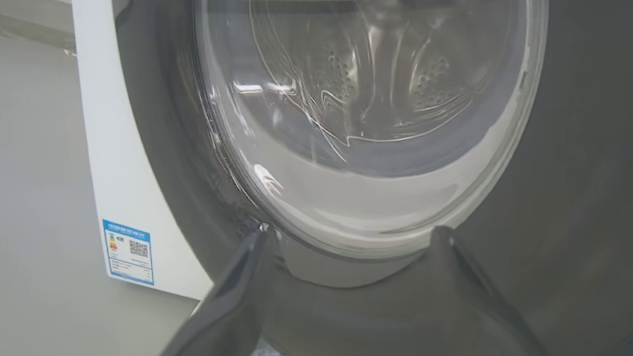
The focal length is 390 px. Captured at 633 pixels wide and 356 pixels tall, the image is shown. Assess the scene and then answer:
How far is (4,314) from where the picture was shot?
578 mm

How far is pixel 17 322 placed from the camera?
571 millimetres

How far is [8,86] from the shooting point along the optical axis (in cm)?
113.3

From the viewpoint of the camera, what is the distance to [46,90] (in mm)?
1147

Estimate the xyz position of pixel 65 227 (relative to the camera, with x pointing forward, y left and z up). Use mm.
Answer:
(738, 443, -90)

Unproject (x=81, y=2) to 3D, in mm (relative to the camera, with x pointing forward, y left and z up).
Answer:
(424, 235, 176)

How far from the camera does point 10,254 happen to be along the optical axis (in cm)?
66.7

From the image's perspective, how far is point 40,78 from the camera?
1.202 meters

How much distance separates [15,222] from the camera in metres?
0.727

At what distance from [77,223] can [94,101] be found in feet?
1.216

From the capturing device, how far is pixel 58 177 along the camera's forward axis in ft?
2.798

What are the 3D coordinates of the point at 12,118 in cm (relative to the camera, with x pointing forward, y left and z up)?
(100.3, 71.7, 13.9)

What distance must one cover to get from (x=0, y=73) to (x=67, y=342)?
0.968 m

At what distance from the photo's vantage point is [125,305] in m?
0.624
